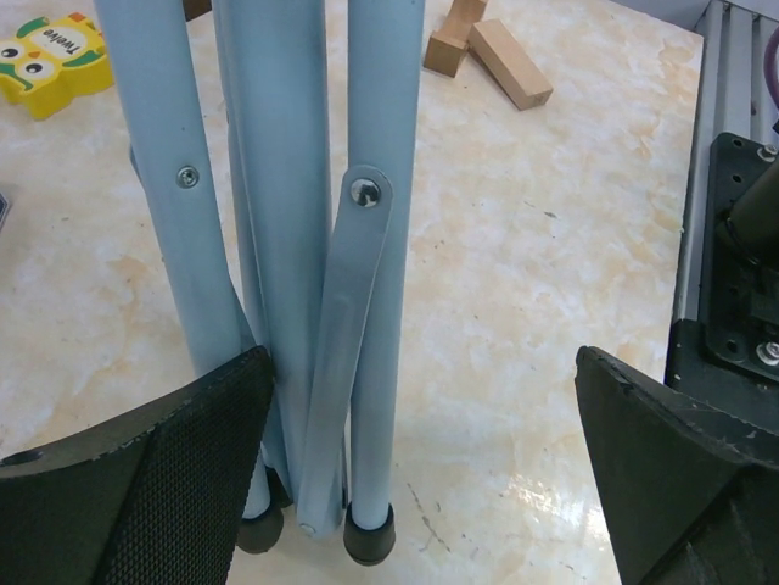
Would shifting the plain wooden block @ <526, 85> to the right, in the camera's view, reduce its clearance from the yellow owl block @ <46, 66>?
a. no b. yes
Answer:
a. no
In a horizontally flipped copy of this photo, which side would the yellow owl block @ <46, 66> be on compared with the plain wooden block @ <526, 85>, right or left?
a. left b. right
Answer:
b. right
